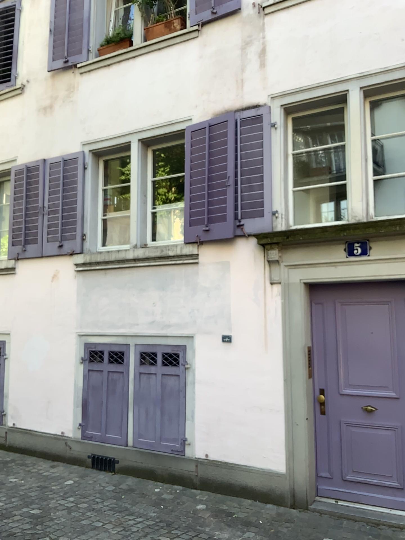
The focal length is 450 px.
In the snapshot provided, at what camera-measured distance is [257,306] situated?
461cm

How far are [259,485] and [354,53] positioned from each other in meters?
4.28

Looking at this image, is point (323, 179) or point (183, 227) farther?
point (183, 227)

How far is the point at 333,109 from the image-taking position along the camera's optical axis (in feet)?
15.0

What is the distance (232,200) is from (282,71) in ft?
4.69

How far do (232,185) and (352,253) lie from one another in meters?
1.43

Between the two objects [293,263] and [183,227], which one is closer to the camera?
[293,263]

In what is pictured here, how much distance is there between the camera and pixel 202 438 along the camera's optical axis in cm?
476

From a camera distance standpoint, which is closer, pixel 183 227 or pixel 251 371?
pixel 251 371

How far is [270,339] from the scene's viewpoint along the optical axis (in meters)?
4.47

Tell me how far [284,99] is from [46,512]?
4.53m

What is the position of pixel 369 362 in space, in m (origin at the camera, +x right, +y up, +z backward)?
(1.56, -0.89, -4.26)

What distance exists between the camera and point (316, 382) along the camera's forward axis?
443cm

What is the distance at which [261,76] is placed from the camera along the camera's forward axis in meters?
4.83

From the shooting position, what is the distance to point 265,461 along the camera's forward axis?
4.37m

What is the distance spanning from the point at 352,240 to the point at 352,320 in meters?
0.77

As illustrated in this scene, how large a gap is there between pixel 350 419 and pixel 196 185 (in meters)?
2.83

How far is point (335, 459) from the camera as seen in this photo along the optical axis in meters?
4.32

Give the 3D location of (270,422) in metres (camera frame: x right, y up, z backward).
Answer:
(0.65, -1.49, -4.39)

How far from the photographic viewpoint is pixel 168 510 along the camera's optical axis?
13.6ft

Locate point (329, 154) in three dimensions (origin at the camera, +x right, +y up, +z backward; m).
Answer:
(1.27, 1.16, -4.58)
